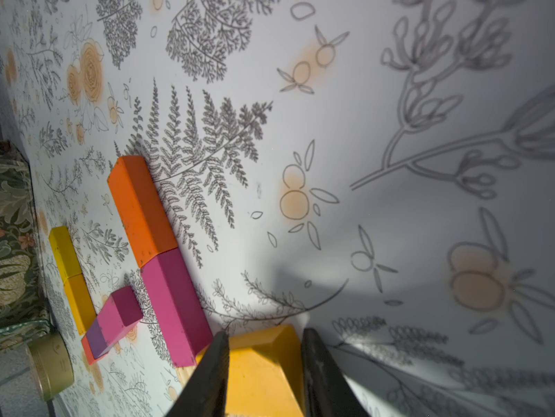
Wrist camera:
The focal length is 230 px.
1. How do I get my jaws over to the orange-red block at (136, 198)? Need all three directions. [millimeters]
left: 73 millimeters, then up: 34 millimeters, then forward: 58 millimeters
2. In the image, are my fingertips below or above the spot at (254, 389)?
above
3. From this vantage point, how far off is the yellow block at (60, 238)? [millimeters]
270 millimeters
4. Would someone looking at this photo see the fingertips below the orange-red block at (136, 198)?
yes
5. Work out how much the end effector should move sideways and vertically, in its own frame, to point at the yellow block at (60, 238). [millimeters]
left: 237 millimeters, then down: 60 millimeters
